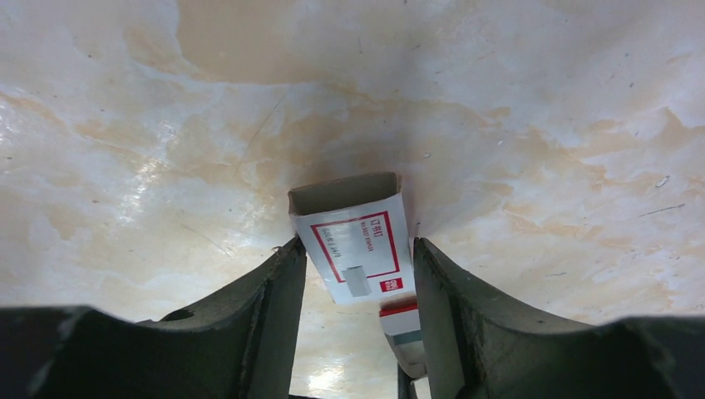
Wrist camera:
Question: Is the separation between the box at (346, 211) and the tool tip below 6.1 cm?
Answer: Yes.

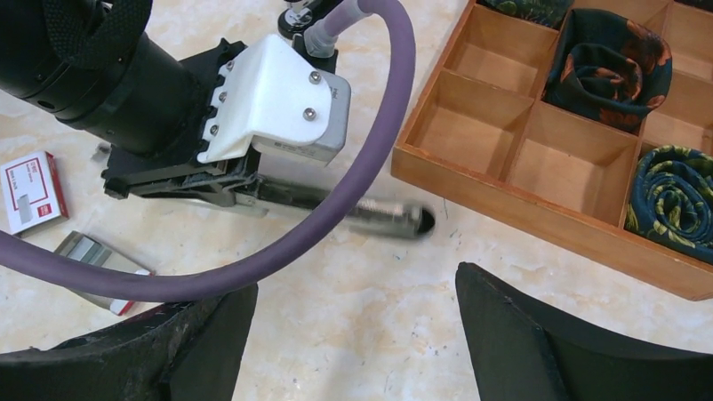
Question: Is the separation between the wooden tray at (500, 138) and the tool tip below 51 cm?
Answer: Yes.

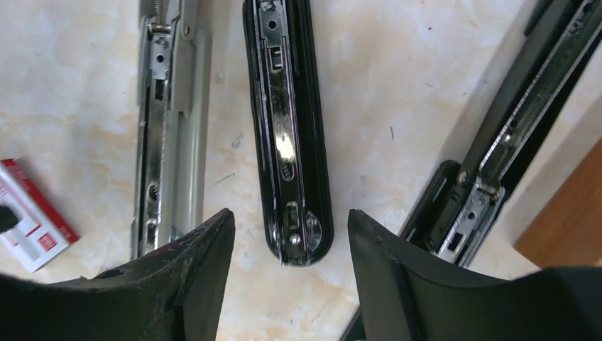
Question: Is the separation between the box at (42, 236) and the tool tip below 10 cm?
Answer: No.

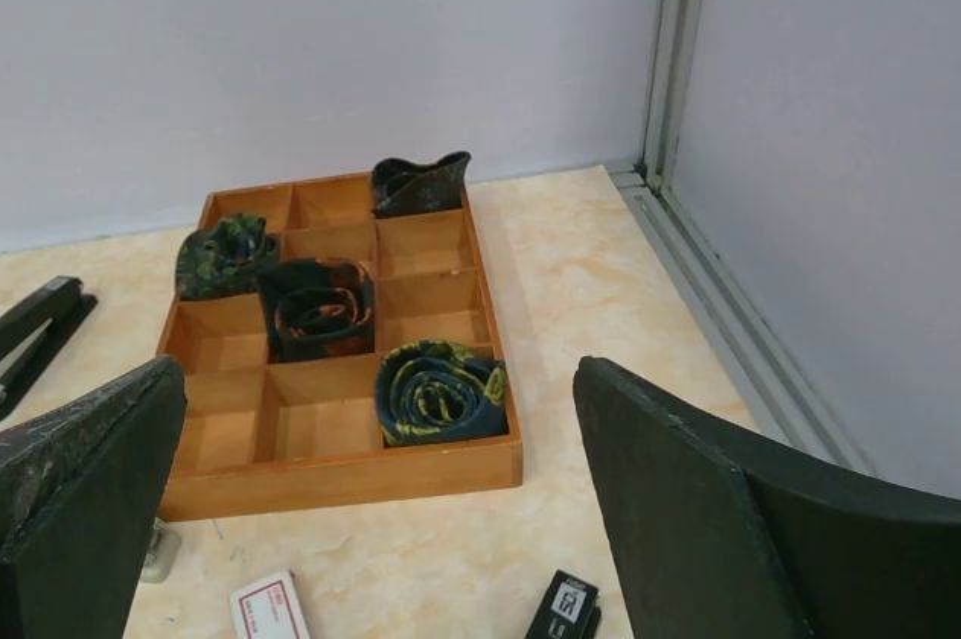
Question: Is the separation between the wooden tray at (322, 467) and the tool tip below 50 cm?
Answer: Yes.

